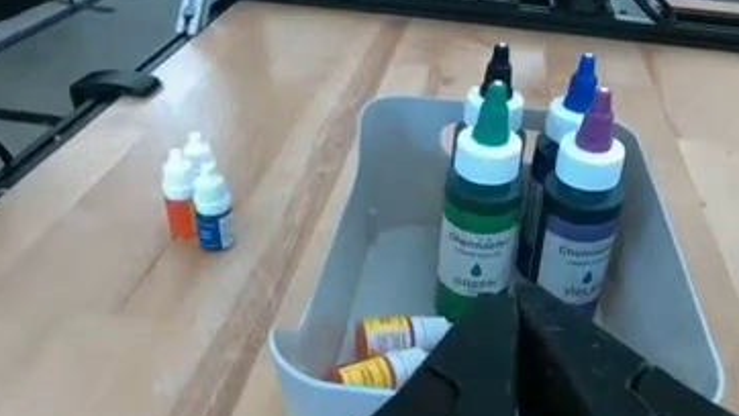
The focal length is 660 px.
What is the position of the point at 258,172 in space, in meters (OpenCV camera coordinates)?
(-0.070, -0.023, 0.434)

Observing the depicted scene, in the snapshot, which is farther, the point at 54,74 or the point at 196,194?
the point at 54,74

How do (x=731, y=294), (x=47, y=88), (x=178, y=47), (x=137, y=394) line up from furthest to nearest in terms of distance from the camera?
(x=47, y=88), (x=178, y=47), (x=731, y=294), (x=137, y=394)

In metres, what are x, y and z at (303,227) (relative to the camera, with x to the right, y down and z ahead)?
(-0.036, 0.011, 0.385)

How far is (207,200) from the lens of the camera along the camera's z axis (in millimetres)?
350

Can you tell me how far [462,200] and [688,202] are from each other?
0.721 feet

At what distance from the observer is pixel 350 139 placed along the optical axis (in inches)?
18.54

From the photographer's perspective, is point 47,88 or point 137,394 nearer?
point 137,394

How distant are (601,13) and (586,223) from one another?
1.530ft

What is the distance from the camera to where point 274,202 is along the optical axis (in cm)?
40.6

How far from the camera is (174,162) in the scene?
35.9 cm

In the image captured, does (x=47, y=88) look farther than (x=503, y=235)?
Yes

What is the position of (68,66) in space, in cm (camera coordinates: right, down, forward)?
(-111.8, -53.5, 260.2)

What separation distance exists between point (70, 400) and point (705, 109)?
19.50 inches

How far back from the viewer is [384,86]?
54.2cm

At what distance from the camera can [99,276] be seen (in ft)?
1.147

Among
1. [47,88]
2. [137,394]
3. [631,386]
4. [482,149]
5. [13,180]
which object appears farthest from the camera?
[47,88]

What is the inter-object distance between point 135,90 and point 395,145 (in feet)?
0.841

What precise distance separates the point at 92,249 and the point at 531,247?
0.231 m

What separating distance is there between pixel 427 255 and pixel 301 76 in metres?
0.256

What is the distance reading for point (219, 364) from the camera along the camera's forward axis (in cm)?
30.3

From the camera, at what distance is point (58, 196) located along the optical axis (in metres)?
0.407

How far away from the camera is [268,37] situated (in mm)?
623
